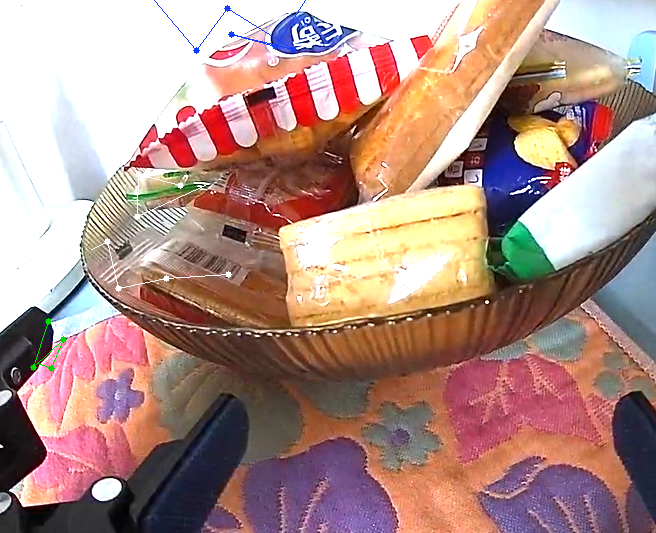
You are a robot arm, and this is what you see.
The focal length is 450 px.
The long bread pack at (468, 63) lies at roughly 0.13 meters from the camera.
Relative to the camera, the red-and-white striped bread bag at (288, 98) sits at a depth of 0.15 meters.
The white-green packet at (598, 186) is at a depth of 0.09 meters.
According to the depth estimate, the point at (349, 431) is 0.17 meters from the camera.
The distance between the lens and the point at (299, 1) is 0.36 meters.
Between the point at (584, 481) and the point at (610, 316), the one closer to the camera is the point at (584, 481).
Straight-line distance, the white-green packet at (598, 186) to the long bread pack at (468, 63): 0.06 meters.
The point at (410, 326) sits 0.09 meters from the camera.
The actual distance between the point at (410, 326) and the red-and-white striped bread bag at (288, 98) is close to 0.10 meters.
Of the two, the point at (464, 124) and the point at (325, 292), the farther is the point at (464, 124).
